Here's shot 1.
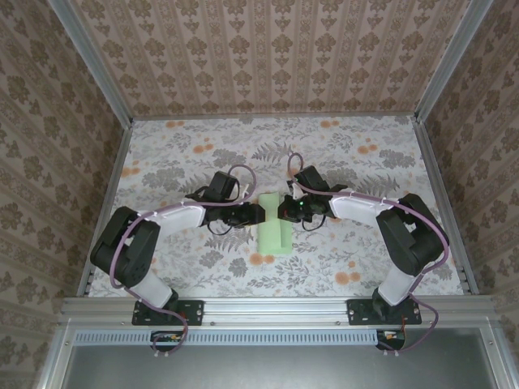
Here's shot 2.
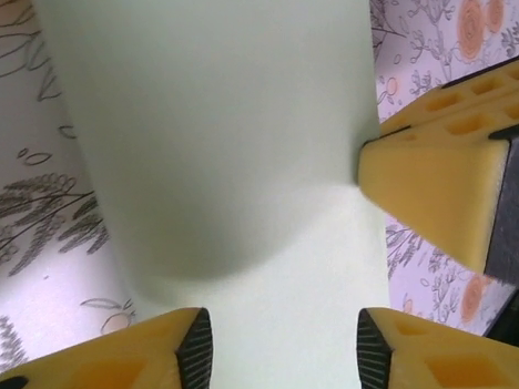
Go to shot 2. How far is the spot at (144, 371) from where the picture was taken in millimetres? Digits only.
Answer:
68
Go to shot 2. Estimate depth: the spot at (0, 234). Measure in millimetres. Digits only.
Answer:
105
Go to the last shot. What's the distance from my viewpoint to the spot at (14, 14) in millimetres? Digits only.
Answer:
98
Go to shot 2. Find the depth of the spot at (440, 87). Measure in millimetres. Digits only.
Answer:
132
